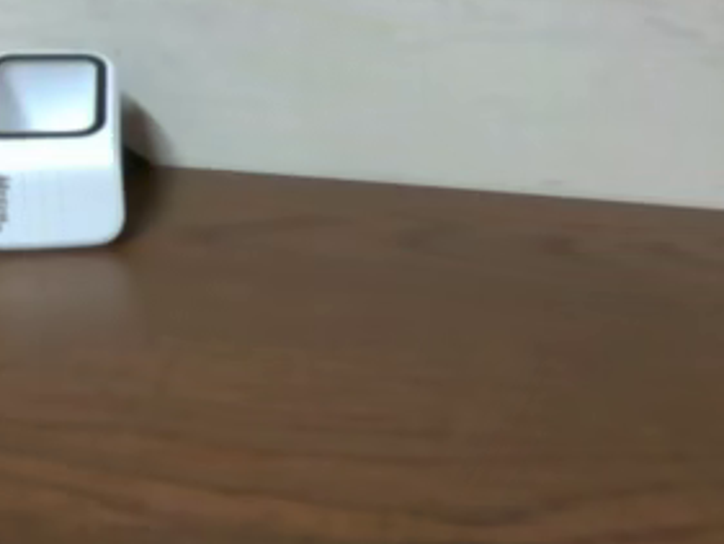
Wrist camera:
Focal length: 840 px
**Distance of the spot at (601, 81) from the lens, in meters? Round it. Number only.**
0.58

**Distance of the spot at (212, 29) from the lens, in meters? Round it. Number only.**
0.59

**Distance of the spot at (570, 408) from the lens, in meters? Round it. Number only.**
0.40

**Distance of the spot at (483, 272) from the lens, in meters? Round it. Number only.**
0.51

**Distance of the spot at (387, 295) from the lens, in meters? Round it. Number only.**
0.48

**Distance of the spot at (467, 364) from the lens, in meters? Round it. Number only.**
0.42

